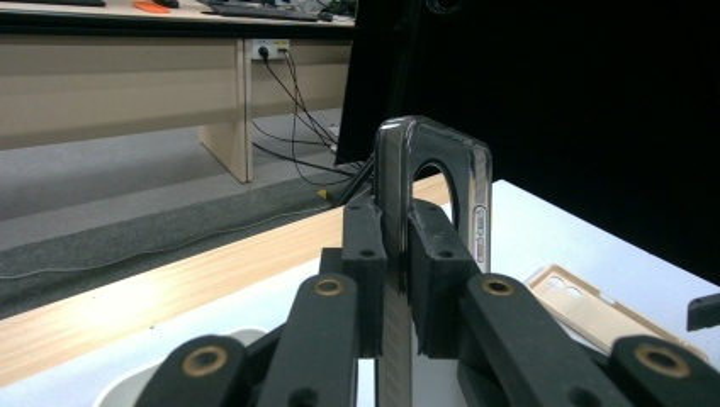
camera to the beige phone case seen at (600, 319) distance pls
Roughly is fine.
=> Roughly 0.40 m.
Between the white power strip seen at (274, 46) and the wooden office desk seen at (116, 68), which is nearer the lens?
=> That's the wooden office desk.
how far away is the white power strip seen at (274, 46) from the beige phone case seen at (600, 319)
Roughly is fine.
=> approx 1.47 m
